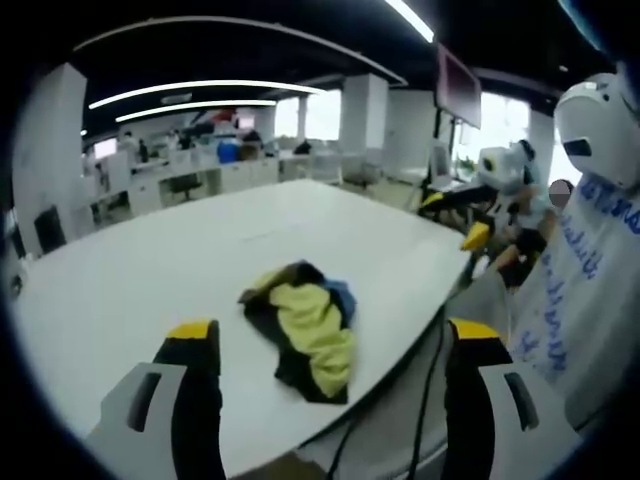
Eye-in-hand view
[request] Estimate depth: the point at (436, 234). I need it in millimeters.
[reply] 801
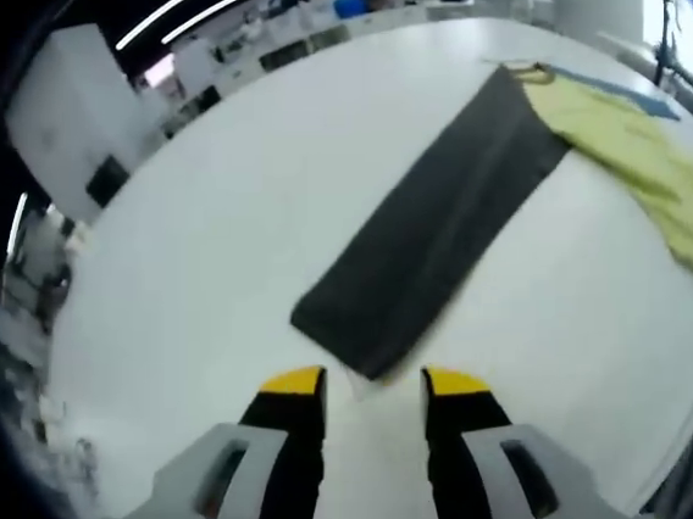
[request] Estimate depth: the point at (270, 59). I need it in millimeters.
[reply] 2119
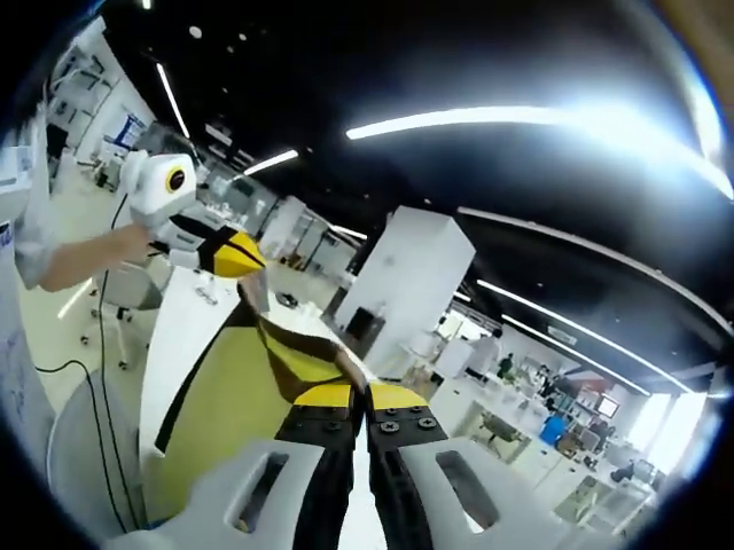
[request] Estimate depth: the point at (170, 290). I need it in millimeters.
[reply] 814
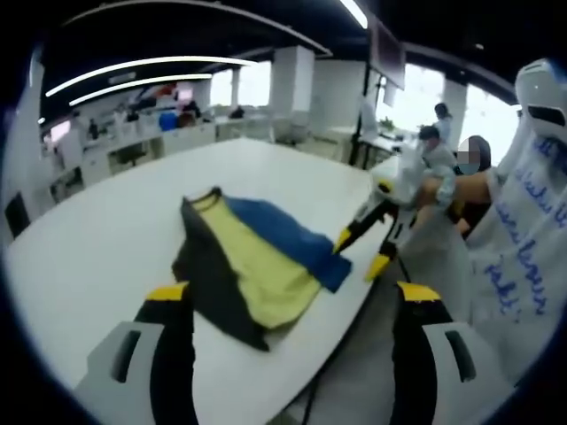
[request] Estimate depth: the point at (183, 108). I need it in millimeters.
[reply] 3515
